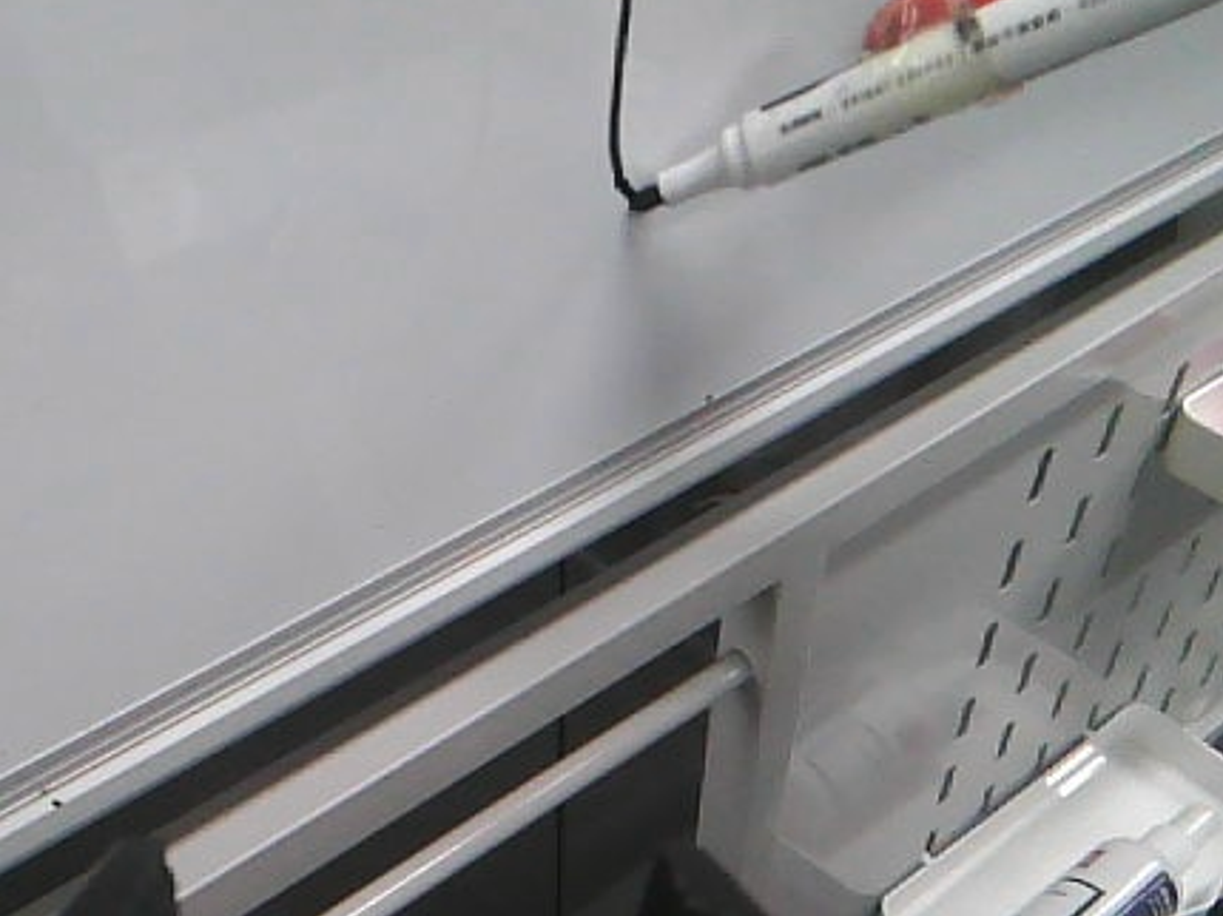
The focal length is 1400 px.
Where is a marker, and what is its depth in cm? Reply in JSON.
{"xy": [814, 132], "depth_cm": 25.9}
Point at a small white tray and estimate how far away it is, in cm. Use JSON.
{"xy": [1136, 769], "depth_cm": 68.2}
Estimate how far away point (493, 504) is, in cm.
30.4
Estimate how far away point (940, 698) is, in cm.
54.4
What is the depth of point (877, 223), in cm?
33.9
